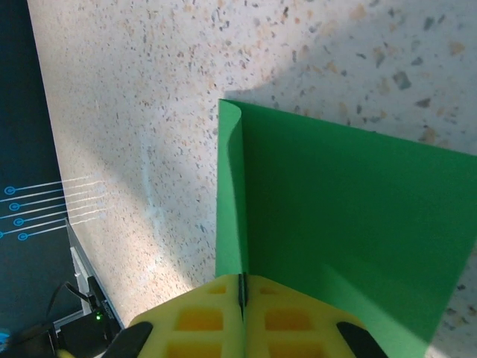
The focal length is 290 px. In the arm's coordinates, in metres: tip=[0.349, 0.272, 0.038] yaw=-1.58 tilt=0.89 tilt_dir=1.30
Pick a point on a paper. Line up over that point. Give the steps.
Paper: pixel (343, 224)
Going straight down, the gripper lands at: (299, 261)
Offset right in the picture ≈ 0.017 m
Offset up in the picture ≈ 0.020 m
Picture right, in the arm's axes = (cos(yaw), sin(yaw)) = (cos(-1.58), sin(-1.58)) = (-0.009, -1.000)
Picture up, in the arm's axes = (-sin(yaw), cos(yaw)) = (1.000, -0.009)
Move = offset right × picture right + offset up × picture up = 0.017 × (-0.009, -1.000) + 0.020 × (1.000, -0.009) = (0.020, -0.017) m
Goal = tip + move = (0.349, 0.272) + (0.020, -0.017) = (0.369, 0.255) m
Length of the move = √(0.020² + (-0.017)²) = 0.026 m
Lined up before moving (within 0.02 m)? 0.026 ≥ 0.02, so no
